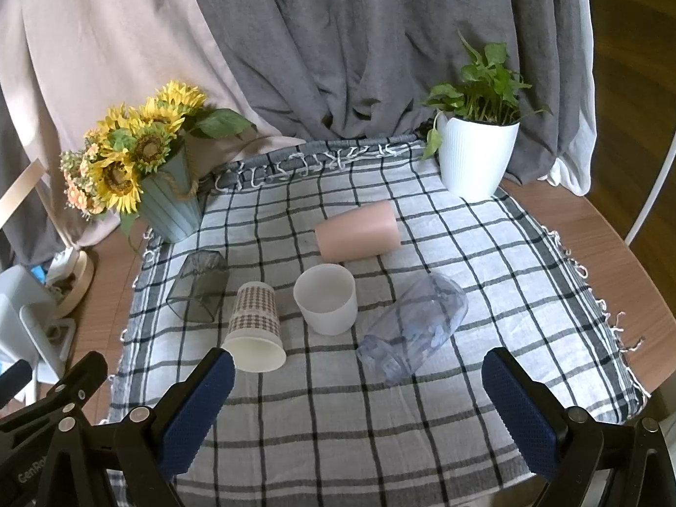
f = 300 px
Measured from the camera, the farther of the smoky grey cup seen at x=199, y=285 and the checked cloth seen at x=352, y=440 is the smoky grey cup.
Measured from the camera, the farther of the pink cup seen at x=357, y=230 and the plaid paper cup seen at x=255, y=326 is the pink cup.
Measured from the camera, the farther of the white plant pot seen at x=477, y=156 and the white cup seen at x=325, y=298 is the white plant pot.
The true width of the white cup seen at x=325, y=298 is 7 cm.
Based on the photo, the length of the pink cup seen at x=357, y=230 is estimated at 11 cm.
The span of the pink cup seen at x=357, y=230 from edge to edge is 7 cm.
